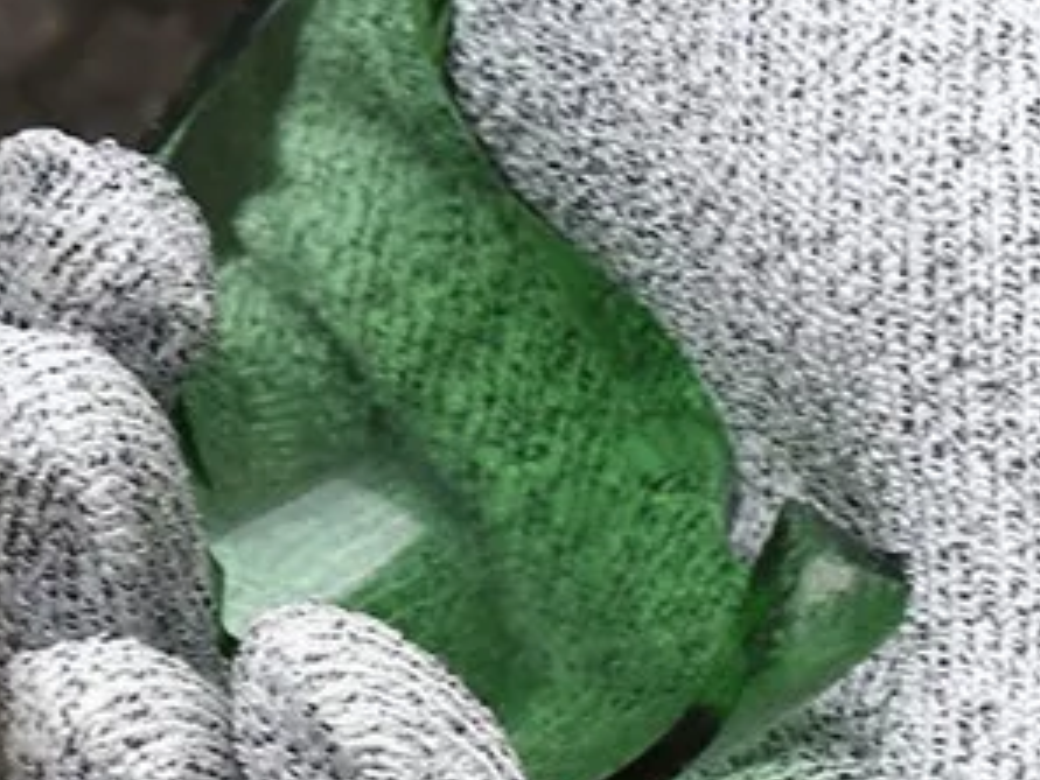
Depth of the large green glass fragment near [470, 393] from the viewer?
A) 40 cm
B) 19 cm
A
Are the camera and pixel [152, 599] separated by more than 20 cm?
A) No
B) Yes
B
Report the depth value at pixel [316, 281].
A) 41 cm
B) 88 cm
A
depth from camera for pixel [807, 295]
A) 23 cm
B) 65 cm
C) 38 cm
C
